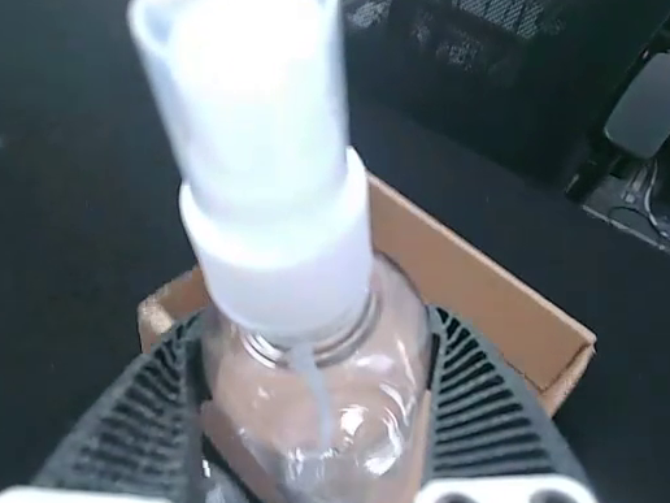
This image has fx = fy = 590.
the depth at the surface at (44, 143)? No need to be exact. about 38 centimeters
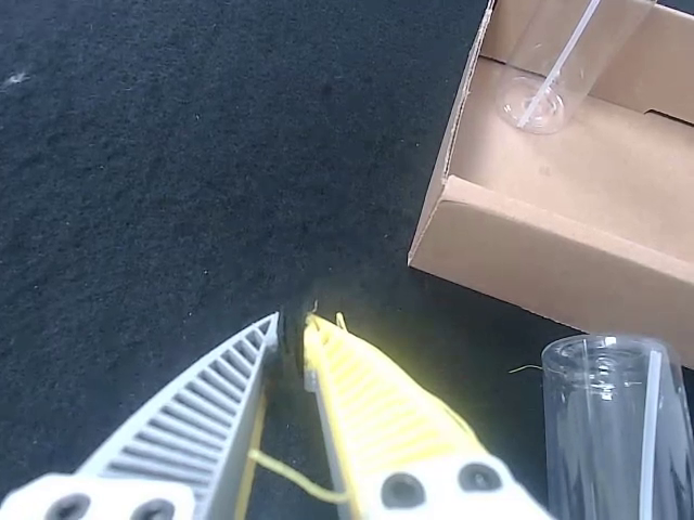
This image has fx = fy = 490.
the depth at the box @ (564, 184)? No need to be exact. about 24 centimeters
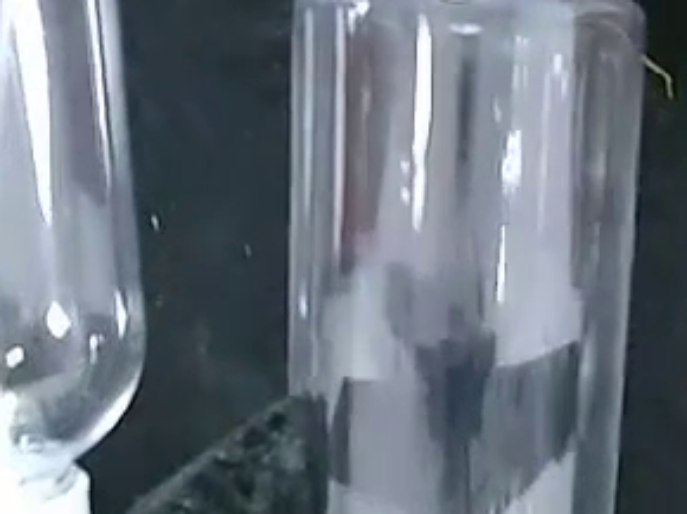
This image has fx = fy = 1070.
the depth at the open-necked bottle @ (458, 373)? No need to be exact. about 11 centimeters
